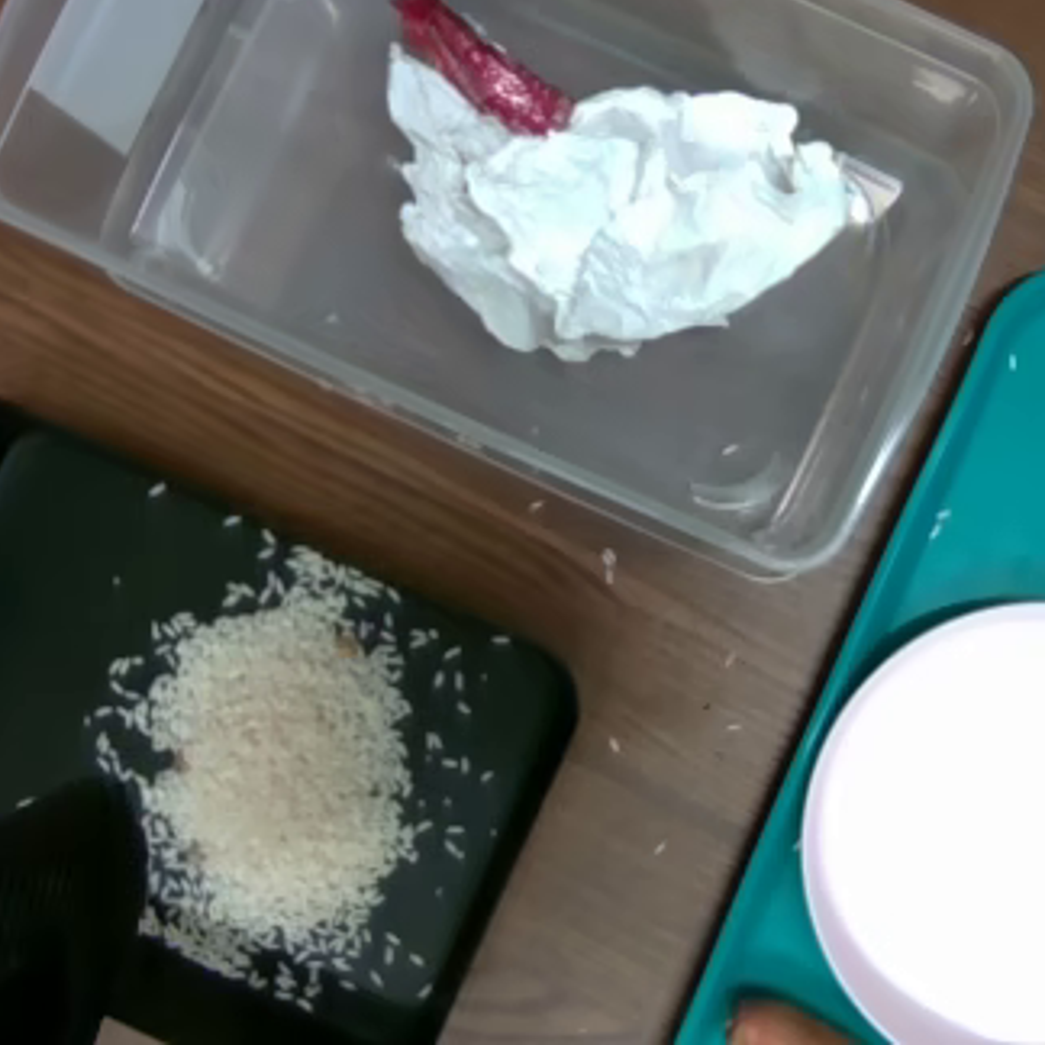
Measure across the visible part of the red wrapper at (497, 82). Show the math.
Actual span ≈ 8.0 cm
Opposite edges: (393, 0), (555, 128)
Span in pixels = sqrt((555 - 393)^2 + (128 - 0)^2) = 206 px
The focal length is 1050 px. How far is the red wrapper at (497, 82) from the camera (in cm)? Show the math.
Distance from the camera = focal length * actual span / span in pixels = 1050 * 8.0 / 206 = 40.8 cm
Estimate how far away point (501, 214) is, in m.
0.38
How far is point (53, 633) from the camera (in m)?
0.42
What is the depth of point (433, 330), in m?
0.43
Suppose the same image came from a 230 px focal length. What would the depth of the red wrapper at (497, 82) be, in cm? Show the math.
Distance from the camera = focal length * actual span / span in pixels = 230 * 8.0 / 206 = 8.9 cm
